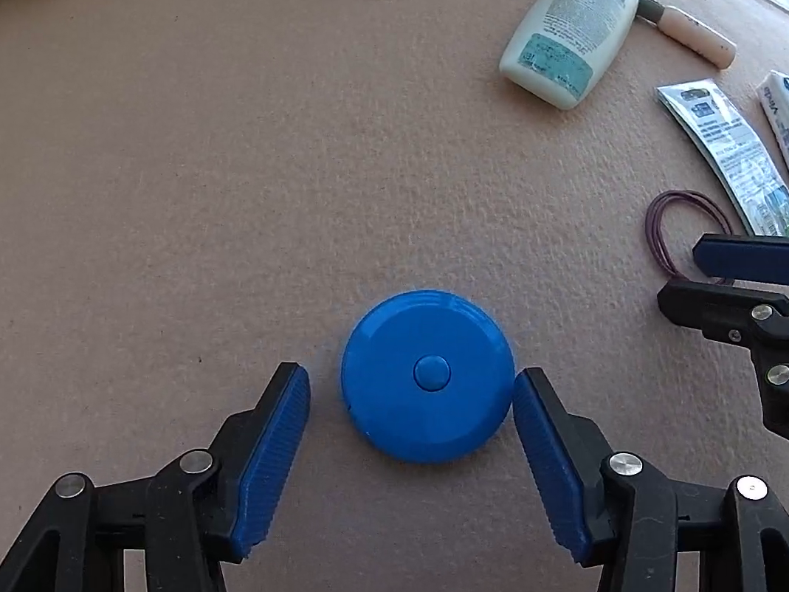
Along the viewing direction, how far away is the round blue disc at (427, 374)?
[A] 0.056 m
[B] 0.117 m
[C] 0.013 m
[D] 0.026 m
B
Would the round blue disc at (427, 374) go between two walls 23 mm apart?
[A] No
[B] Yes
A
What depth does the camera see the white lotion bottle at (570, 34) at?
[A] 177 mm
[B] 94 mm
A
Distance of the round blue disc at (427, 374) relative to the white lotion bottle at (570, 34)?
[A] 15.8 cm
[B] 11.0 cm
A
